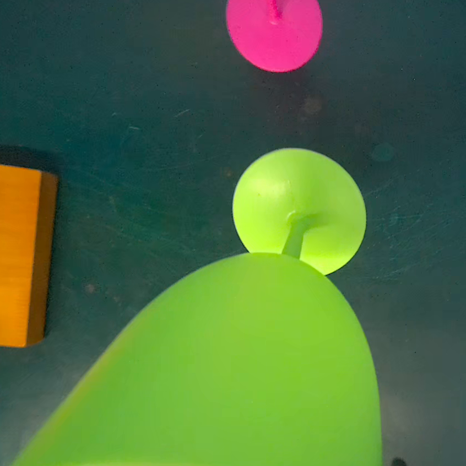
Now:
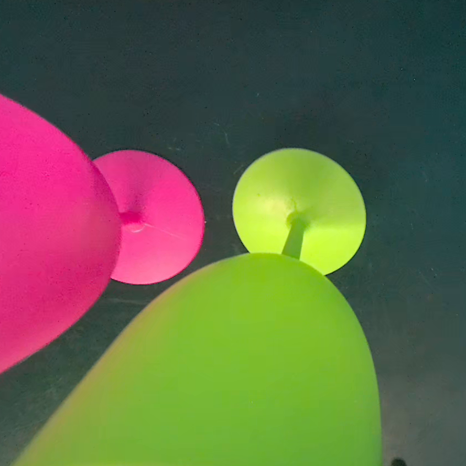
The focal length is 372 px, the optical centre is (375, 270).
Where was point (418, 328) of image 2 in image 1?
out of view
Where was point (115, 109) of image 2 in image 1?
out of view
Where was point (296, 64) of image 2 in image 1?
out of view
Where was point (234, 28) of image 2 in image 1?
out of view
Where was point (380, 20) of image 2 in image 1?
out of view
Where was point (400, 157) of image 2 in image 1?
out of view
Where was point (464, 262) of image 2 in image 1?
out of view
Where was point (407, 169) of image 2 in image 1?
out of view
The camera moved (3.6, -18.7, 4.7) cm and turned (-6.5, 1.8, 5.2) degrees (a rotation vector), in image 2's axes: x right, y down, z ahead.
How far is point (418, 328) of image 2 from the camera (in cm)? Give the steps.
In image 1: out of view, so can't triangulate
Depth ~ 27.1 cm
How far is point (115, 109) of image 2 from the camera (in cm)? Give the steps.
In image 1: out of view, so can't triangulate
Depth ~ 21.5 cm
